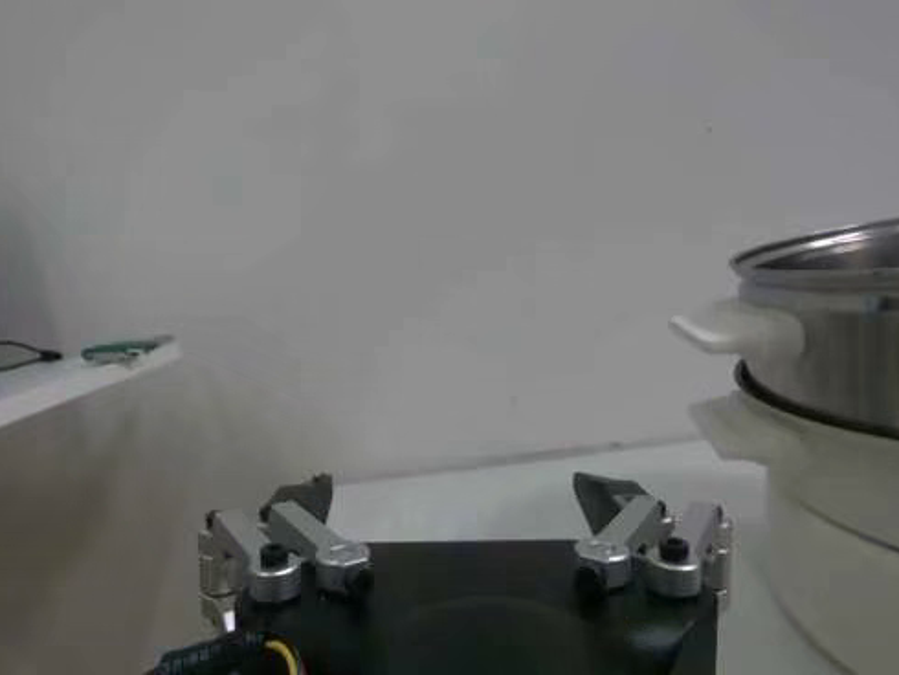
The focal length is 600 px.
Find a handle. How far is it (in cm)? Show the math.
Pixel: (734, 327)
Opposite edges: (672, 318), (805, 339)
Size in the image = √((805 − 672)² + (339 − 318)²) = 135 px
Real size ≈ 7.5 cm
Depth = focal length × real size ÷ size in the image = 600 × 7.5 ÷ 135 = 33.3 cm
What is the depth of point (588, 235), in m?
0.646
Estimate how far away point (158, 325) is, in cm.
72.9
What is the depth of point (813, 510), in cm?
31.2
